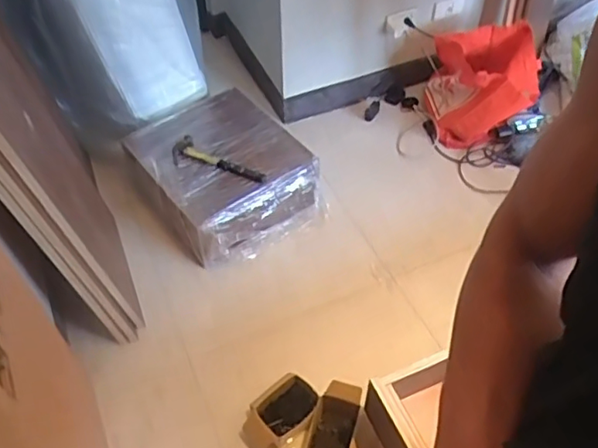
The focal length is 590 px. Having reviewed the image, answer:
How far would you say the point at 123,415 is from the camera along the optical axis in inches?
58.16

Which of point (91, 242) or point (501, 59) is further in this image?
point (501, 59)

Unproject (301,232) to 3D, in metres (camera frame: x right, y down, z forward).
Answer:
(0.007, 0.025, 1.776)

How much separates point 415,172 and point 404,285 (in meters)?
0.40

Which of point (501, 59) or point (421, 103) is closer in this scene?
point (501, 59)

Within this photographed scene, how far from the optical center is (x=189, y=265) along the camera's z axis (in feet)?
5.63

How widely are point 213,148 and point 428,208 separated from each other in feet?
2.33

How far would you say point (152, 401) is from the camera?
4.986ft

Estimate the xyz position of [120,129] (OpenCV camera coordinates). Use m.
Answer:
(-0.577, -0.306, 1.893)

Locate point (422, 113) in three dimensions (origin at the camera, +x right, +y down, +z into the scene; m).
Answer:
(0.416, -0.371, 1.977)

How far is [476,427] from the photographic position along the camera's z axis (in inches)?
16.21

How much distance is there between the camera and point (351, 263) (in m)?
1.82

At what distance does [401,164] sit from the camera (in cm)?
190.3

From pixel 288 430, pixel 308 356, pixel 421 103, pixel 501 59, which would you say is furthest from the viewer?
pixel 421 103

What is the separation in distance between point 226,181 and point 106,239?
1.189ft

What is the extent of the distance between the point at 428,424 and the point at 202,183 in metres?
0.86

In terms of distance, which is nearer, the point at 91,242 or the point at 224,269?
the point at 91,242

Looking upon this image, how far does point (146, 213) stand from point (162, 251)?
0.445 ft

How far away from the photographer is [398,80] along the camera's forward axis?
6.621ft

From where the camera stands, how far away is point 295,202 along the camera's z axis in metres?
1.73

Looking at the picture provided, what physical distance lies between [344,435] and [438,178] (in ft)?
2.98

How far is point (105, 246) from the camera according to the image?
1.55 m

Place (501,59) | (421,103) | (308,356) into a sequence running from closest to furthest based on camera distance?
(308,356) < (501,59) < (421,103)
